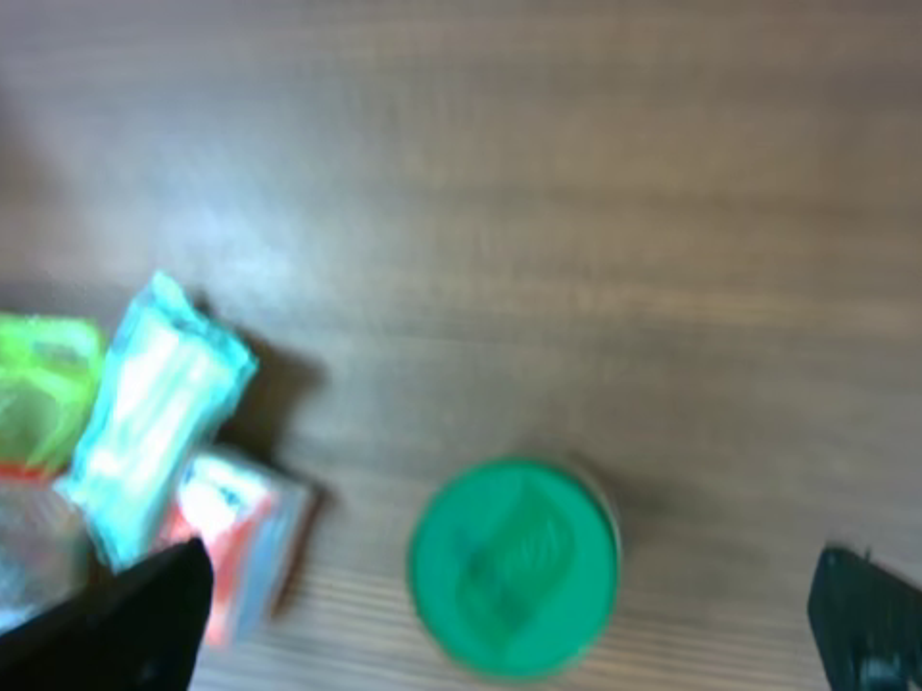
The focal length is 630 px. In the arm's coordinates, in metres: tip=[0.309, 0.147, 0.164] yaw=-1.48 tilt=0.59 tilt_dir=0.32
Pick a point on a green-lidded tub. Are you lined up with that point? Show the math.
Green-lidded tub: pixel (513, 544)
Spot straight below the gripper: (558, 505)
Offset right in the picture ≈ -0.013 m
Offset up in the picture ≈ -0.012 m
Picture right, in the arm's axes = (cos(yaw), sin(yaw)) = (cos(-1.48), sin(-1.48)) = (0.091, -0.996)
Picture up, in the arm's axes = (-sin(yaw), cos(yaw)) = (0.996, 0.091)
Move = offset right × picture right + offset up × picture up = -0.013 × (0.091, -0.996) + (-0.012) × (0.996, 0.091) = (-0.013, 0.012) m
Target = tip + move = (0.309, 0.147) + (-0.013, 0.012) = (0.296, 0.159) m
Length of the move = √((-0.013)² + 0.012²) = 0.018 m
Lined up (within 0.02 m)? 0.018 < 0.02, so yes
